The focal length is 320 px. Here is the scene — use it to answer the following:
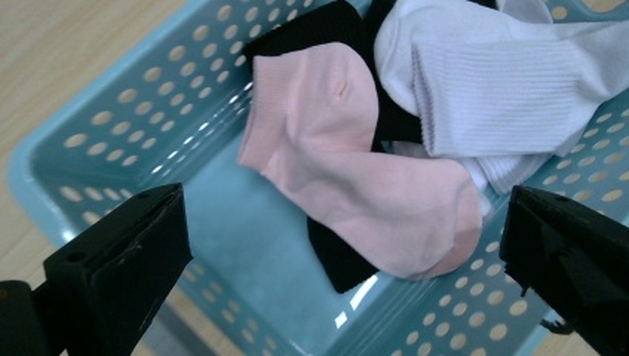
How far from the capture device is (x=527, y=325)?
0.463 ft

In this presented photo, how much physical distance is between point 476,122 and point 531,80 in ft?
0.134

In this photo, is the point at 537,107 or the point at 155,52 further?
the point at 537,107

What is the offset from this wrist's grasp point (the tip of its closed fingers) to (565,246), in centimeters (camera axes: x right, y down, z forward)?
(4.5, 0.8, -4.4)

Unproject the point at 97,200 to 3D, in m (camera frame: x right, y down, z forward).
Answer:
(-0.105, 0.011, 0.155)

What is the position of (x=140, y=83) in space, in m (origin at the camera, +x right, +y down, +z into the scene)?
(-0.081, -0.044, 0.148)

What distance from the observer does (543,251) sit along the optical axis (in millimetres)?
75

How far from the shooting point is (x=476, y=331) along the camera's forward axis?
16.0 cm

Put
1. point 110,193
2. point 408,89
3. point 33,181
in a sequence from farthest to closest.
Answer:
point 408,89
point 110,193
point 33,181

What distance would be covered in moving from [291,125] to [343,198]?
0.171ft

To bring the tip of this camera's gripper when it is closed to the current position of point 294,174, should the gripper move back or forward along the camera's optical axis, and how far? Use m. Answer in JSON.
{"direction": "forward", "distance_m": 0.079}

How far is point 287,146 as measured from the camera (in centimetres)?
19.0

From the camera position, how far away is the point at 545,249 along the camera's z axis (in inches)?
2.93

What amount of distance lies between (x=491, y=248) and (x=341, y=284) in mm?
96

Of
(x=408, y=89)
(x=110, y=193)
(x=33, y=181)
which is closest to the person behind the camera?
(x=33, y=181)

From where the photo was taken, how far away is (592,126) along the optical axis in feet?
0.709

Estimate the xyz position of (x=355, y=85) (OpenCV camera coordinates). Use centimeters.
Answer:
(2.3, -5.2, 17.9)

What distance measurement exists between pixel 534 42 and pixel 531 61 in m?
0.012

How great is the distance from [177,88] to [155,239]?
4.78 inches

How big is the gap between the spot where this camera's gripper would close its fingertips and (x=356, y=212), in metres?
0.081

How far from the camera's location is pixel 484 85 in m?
0.201

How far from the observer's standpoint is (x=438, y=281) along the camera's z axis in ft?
0.701

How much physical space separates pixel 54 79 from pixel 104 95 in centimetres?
11.7

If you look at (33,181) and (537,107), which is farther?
(537,107)

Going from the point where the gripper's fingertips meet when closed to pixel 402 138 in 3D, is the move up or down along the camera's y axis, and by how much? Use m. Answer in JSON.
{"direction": "up", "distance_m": 0.032}

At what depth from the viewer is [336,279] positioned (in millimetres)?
205

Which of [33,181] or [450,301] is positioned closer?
[33,181]
